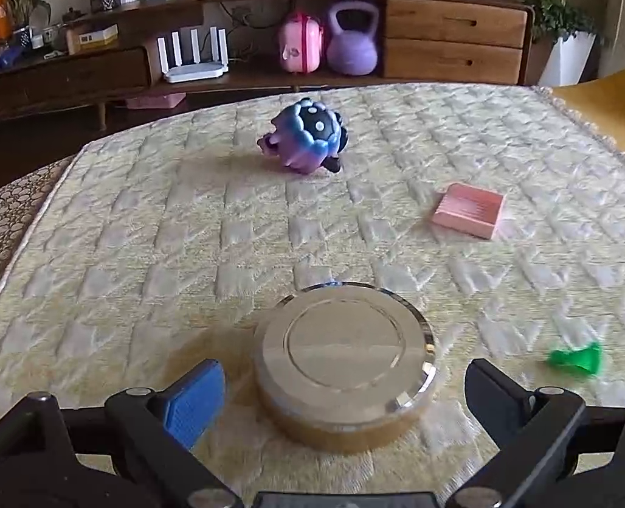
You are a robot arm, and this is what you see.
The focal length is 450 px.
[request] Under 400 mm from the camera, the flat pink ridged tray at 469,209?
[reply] yep
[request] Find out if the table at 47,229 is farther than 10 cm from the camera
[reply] yep
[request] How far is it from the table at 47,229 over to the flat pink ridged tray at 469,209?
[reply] 0.299 m
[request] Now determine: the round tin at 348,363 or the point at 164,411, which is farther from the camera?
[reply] the round tin at 348,363
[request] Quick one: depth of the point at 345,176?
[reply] 0.329 m
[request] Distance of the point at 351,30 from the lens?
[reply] 1.446 m
